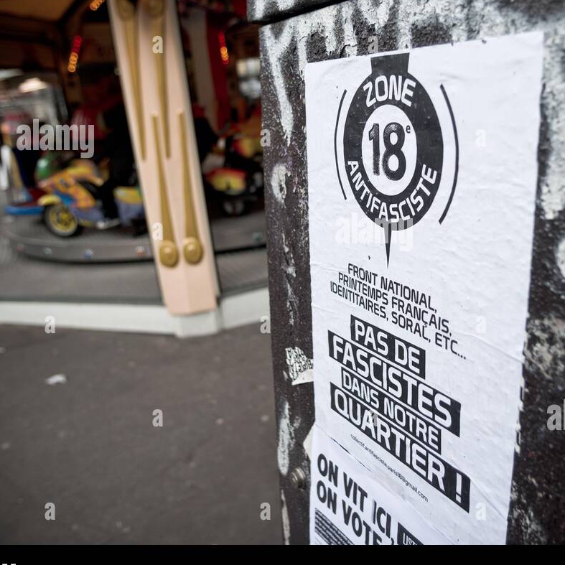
How far into the scene is the poster on pillar located at (421, 275), counting from the camera? It's about 47.0 centimetres away.
Estimate how far from the lens the point at (542, 75) is. About 35.6 centimetres.
camera to the point at (472, 317) distance pls Close to 43.6 centimetres.
What's the as-the-crow-flies distance from the poster on pillar located at (421, 275) to the point at (489, 512)? Roughly 18.1 centimetres.
What distance is the point at (467, 478) from the camera at? About 47.0 centimetres from the camera.
